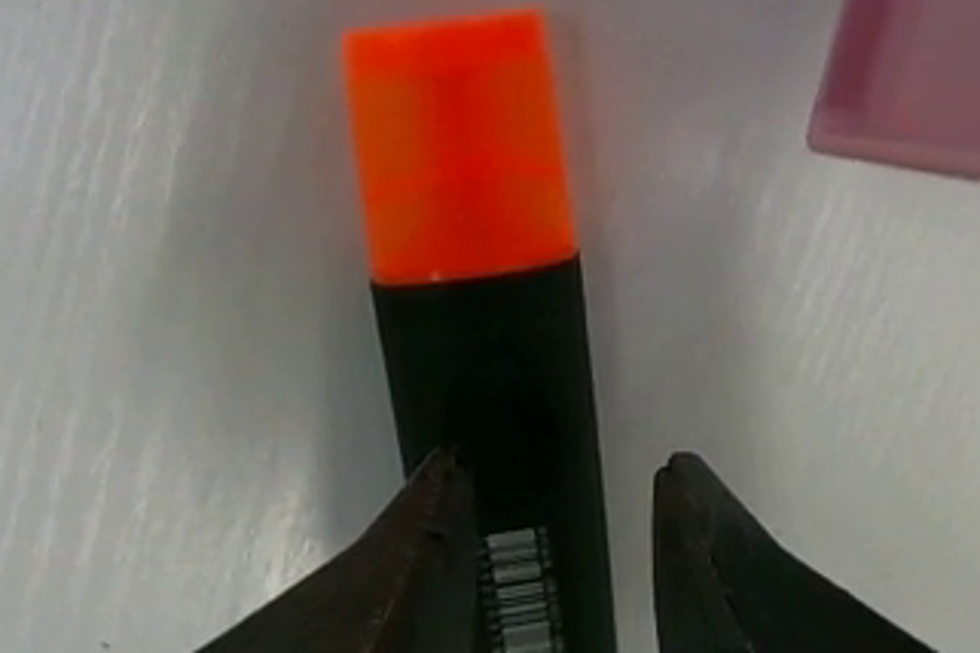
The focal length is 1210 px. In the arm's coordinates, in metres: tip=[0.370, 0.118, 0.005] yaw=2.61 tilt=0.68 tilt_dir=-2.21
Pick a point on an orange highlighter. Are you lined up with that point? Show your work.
Orange highlighter: pixel (471, 328)
Going straight down, the gripper lands at: (555, 460)
Offset right in the image: about -0.011 m
Offset up in the image: about 0.018 m
Image right, in the arm's axes = (cos(yaw), sin(yaw)) = (cos(2.61), sin(2.61)) = (-0.862, 0.507)
Image up, in the arm's axes = (-sin(yaw), cos(yaw)) = (-0.507, -0.862)
Move = offset right * image right + offset up * image up = -0.011 * (-0.862, 0.507) + 0.018 * (-0.507, -0.862) = (0.000, -0.021) m
Target = tip + move = (0.370, 0.118) + (0.000, -0.021) = (0.370, 0.097) m
Length of the move = sqrt(0.000^2 + (-0.021)^2) = 0.021 m
Lined up (within 0.02 m)? 0.021 >= 0.02, so no
